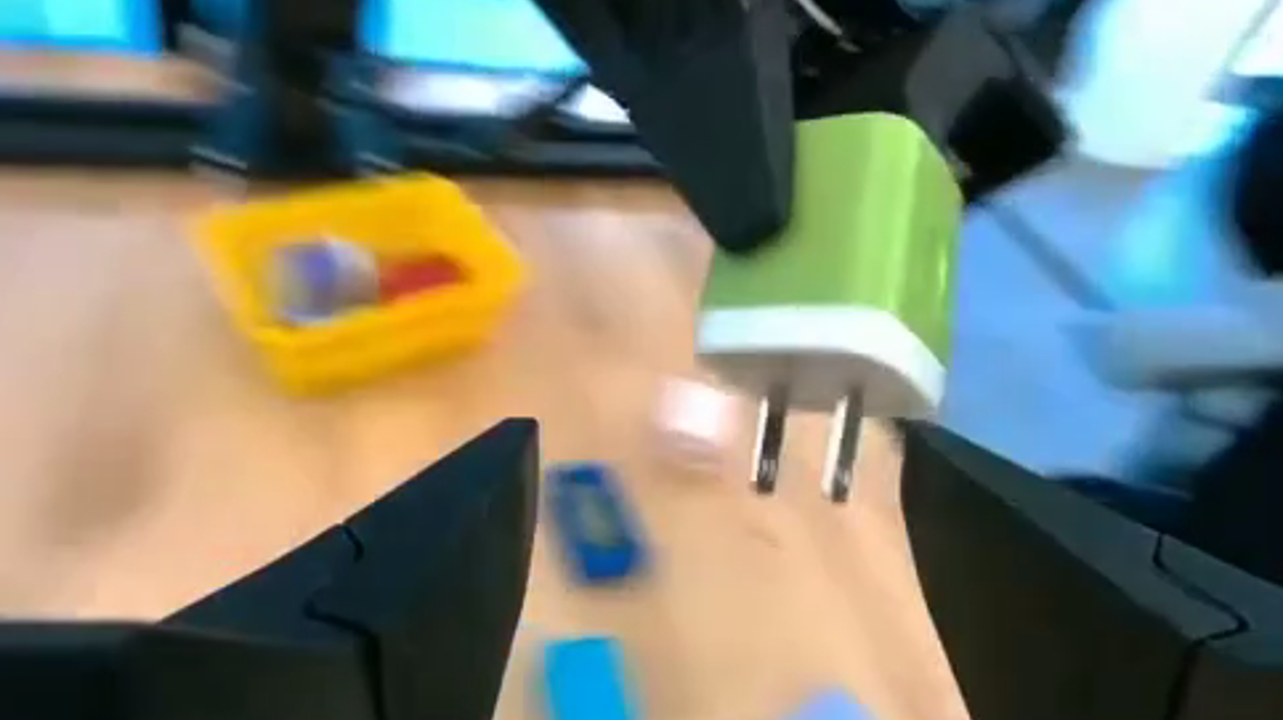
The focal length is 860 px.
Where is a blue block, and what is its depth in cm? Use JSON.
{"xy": [591, 710], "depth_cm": 36.1}
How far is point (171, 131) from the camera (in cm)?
61.5
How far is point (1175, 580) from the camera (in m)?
0.066
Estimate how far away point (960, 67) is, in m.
0.175
